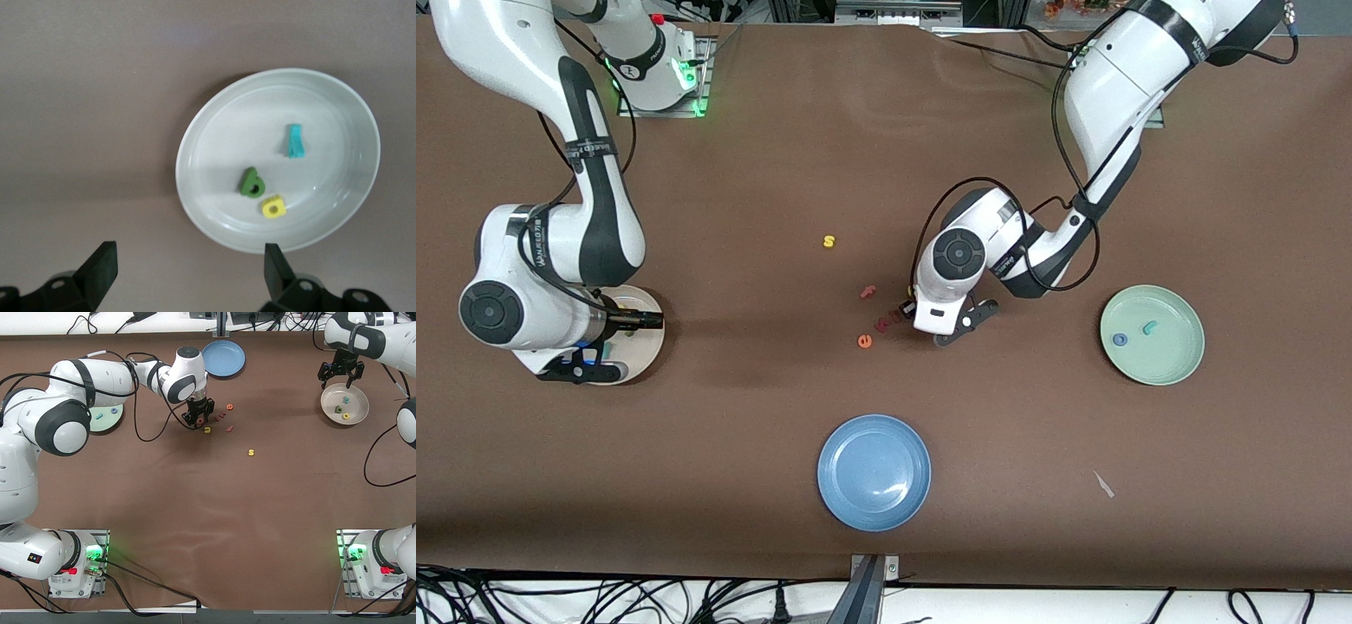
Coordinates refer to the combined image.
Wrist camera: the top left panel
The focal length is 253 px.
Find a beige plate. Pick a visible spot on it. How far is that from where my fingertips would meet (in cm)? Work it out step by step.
Where the fingertips would meet: pixel (193, 248), depth ≈ 16.4 cm
Beige plate: pixel (279, 159), depth ≈ 26.1 cm
Forward = object depth − fingertip depth = 26.1 − 16.4 = 9.7 cm
Right of the fingertips ≈ 8.3 cm
Down from the fingertips ≈ -5.7 cm
Total distance = √(forward² + right² + down²) = √(9.7² + 8.3² + (-5.7)²) = 14.0 cm
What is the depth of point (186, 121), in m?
0.245
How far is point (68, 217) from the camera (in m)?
0.284
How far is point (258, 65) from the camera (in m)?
0.227
